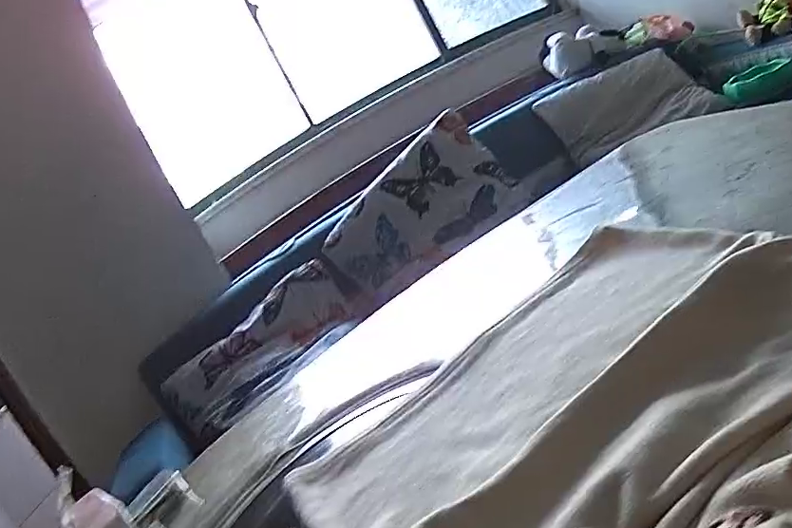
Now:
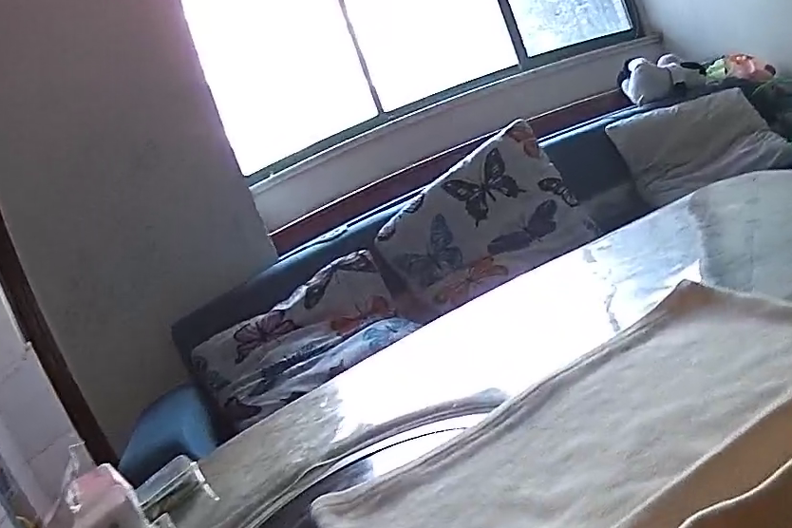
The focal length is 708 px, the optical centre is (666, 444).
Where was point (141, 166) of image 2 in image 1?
[86, 215]
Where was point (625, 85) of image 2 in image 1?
[547, 62]
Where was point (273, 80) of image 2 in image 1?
[203, 110]
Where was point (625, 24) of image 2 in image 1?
[540, 2]
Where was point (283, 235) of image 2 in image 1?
[233, 259]
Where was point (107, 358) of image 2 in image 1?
[81, 407]
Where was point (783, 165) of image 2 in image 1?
[704, 113]
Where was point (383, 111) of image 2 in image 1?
[314, 123]
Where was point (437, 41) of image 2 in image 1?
[357, 46]
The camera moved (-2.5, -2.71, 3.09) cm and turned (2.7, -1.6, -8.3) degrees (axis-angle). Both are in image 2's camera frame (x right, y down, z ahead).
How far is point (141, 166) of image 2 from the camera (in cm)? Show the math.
In image 1: (86, 215)
Lens distortion: too large to triangulate
Depth ~ 154.5 cm
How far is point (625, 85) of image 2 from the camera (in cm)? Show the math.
In image 1: (547, 62)
Lens distortion: too large to triangulate
Depth ~ 245.8 cm
